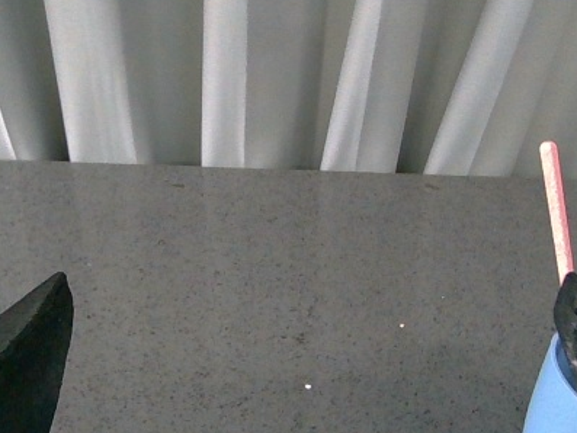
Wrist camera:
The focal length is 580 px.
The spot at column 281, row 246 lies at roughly 0.560 m from the camera.
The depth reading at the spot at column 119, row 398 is 0.412 m.
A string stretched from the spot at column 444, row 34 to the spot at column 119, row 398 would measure 0.461 m.
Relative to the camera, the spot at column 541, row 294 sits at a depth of 0.530 m.
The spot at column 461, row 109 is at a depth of 0.620 m.
